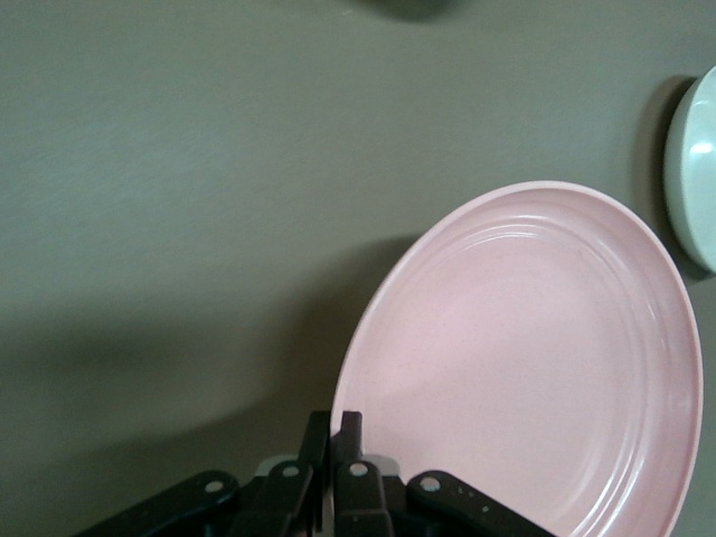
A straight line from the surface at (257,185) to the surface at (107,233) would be 2.7 in long.
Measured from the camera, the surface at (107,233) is 7.1 in away.
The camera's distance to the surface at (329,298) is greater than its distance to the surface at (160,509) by 5.1 in.
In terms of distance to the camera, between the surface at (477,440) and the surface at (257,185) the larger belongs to the surface at (257,185).
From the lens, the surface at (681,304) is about 7.3 in away.
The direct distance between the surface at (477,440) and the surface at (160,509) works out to 4.9 in.
